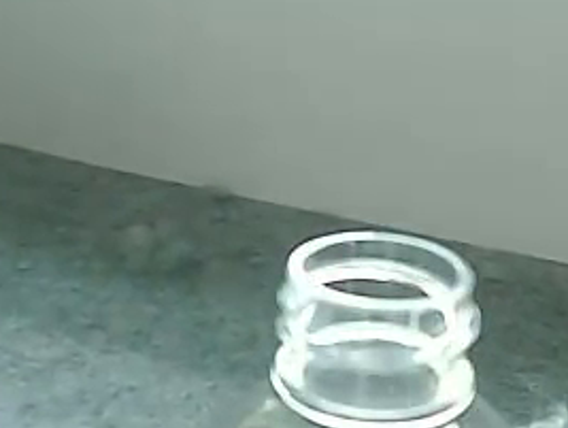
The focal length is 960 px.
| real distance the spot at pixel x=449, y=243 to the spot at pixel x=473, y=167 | 4.2 cm. |
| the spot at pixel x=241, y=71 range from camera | 51.4 cm. |
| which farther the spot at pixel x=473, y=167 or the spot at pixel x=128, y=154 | The spot at pixel x=128, y=154. |
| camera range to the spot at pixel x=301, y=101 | 50.6 cm. |
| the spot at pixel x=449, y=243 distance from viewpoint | 49.4 cm. |
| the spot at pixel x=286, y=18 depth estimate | 49.2 cm. |
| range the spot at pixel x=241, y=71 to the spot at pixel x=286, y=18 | 4.0 cm. |
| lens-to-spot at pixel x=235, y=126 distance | 52.9 cm. |
